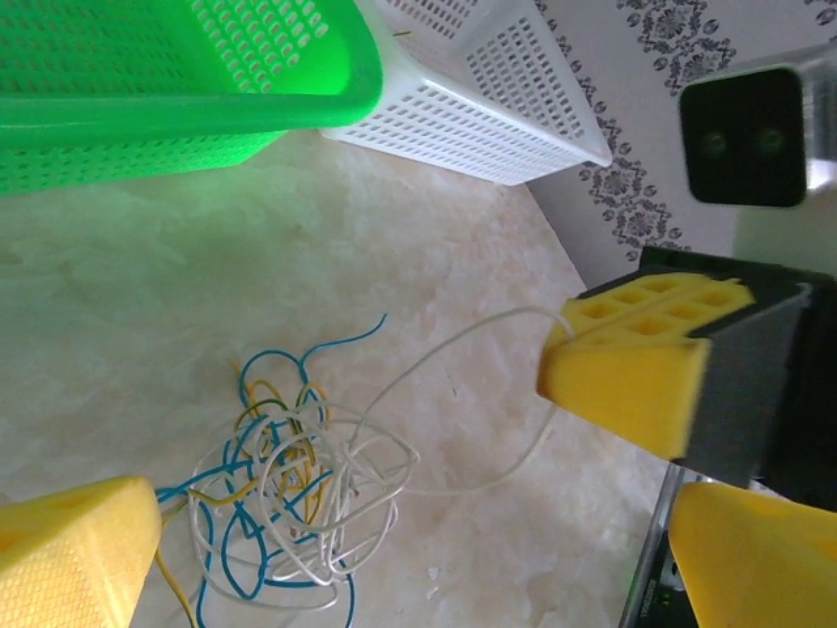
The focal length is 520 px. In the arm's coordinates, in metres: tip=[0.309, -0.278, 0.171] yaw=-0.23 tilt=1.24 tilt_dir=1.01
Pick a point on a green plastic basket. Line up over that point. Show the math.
Green plastic basket: pixel (83, 104)
Where the gripper would land: (121, 600)
Offset right in the image ~ -0.081 m
Offset up in the image ~ 0.109 m
Image right, in the arm's axes = (cos(yaw), sin(yaw)) = (cos(-0.23), sin(-0.23)) = (0.974, -0.228)
Image up, in the arm's axes = (-sin(yaw), cos(yaw)) = (0.228, 0.974)
Move = offset right * image right + offset up * image up = -0.081 * (0.974, -0.228) + 0.109 * (0.228, 0.974) = (-0.054, 0.125) m
New position = tip + move = (0.309, -0.278) + (-0.054, 0.125) = (0.255, -0.153) m
Length of the move = sqrt((-0.054)**2 + 0.125**2) = 0.136 m
Already lined up (within 0.02 m)? 0.136 >= 0.02, so no
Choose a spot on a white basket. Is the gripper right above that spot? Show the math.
White basket: pixel (484, 101)
Where the gripper would land: (121, 600)
Offset right in the image ~ 0.094 m
Offset up in the image ~ 0.291 m
Image right, in the arm's axes = (cos(yaw), sin(yaw)) = (cos(-0.23), sin(-0.23)) = (0.974, -0.228)
Image up, in the arm's axes = (-sin(yaw), cos(yaw)) = (0.228, 0.974)
Move = offset right * image right + offset up * image up = 0.094 * (0.974, -0.228) + 0.291 * (0.228, 0.974) = (0.158, 0.262) m
New position = tip + move = (0.309, -0.278) + (0.158, 0.262) = (0.467, -0.016) m
Length of the move = sqrt(0.158**2 + 0.262**2) = 0.306 m
Lined up (within 0.02 m)? 0.306 >= 0.02, so no
